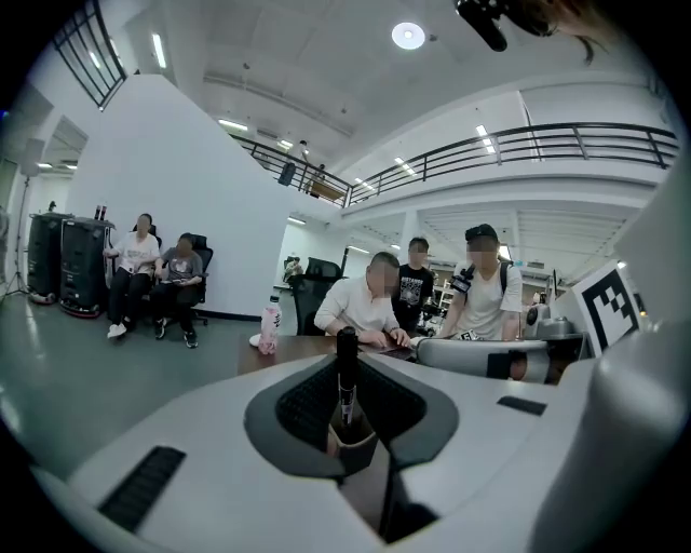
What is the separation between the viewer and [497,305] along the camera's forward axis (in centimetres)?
81.7

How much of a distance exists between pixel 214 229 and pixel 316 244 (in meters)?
3.38

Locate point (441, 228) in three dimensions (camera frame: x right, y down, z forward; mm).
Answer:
(2197, -1097, 3378)

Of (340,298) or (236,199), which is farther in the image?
(236,199)

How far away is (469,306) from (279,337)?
1.19m

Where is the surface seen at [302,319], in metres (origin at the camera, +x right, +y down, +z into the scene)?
(-0.308, 0.312, 1.126)

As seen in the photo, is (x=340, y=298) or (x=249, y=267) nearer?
(x=340, y=298)

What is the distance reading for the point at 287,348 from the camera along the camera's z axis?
601 millimetres

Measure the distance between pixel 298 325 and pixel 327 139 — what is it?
624.8 cm

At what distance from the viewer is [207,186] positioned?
1597 millimetres

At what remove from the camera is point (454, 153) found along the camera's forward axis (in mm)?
2104

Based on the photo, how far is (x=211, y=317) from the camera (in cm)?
184.9

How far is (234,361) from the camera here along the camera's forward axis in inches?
49.86

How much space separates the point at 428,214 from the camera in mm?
2537

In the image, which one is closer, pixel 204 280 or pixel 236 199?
pixel 204 280

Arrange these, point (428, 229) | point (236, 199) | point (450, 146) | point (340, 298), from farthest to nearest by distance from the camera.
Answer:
point (428, 229)
point (450, 146)
point (236, 199)
point (340, 298)

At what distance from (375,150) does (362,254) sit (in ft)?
11.41

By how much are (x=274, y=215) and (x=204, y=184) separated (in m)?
1.08

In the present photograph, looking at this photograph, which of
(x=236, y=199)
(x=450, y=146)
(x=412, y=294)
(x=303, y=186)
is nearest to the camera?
(x=412, y=294)

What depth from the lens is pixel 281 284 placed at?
4587 mm

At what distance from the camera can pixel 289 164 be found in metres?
3.50

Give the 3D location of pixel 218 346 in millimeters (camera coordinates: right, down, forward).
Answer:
(-1329, 737, 1371)

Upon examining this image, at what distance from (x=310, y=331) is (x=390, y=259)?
749mm
